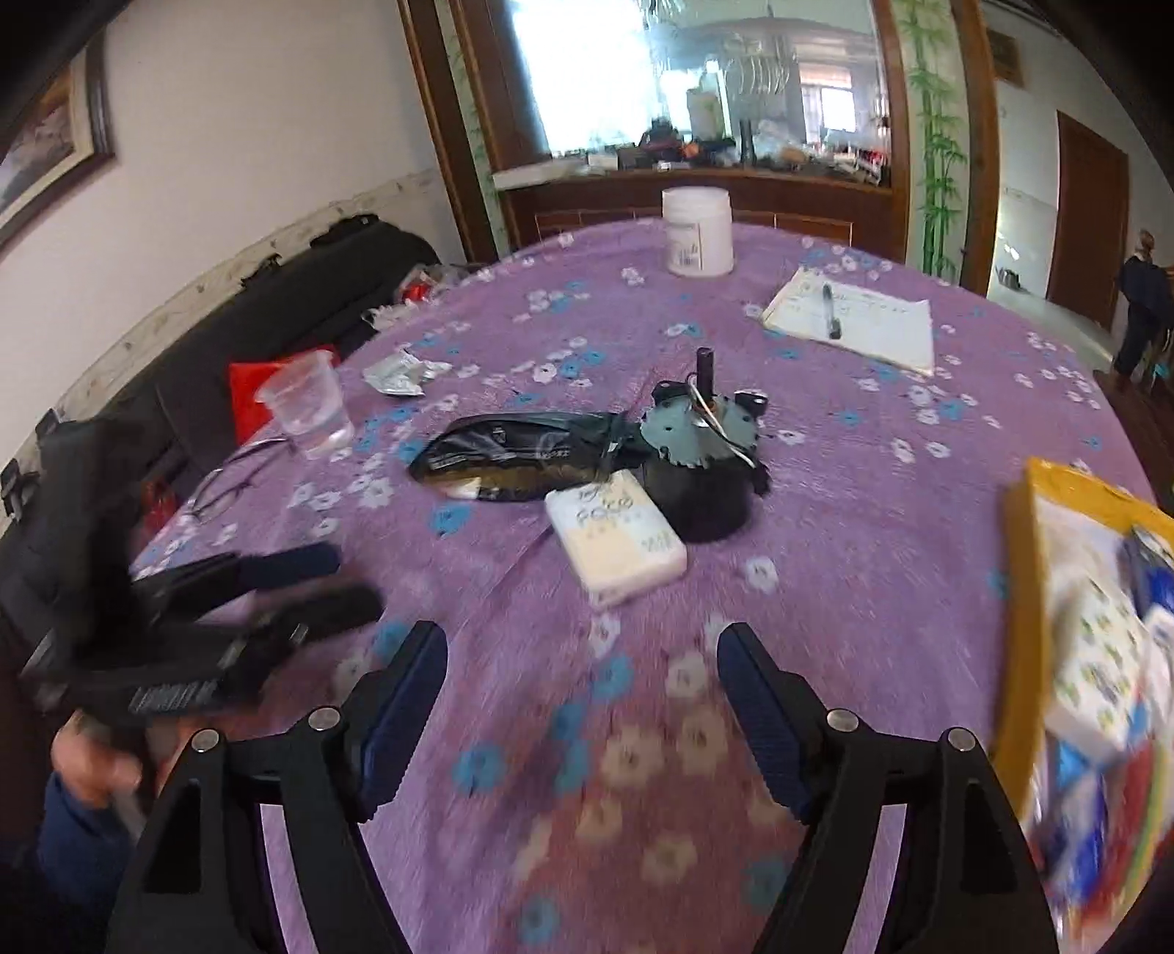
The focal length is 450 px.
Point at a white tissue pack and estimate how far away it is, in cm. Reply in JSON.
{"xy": [616, 543], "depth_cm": 20.0}
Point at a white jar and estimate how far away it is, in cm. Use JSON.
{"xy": [697, 231], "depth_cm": 44.3}
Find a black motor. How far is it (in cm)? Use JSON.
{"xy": [704, 462], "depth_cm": 18.7}
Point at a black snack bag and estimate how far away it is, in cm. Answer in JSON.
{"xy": [513, 455], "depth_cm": 25.6}
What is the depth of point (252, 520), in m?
0.31
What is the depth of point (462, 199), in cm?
138.0
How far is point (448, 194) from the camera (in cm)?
136.5
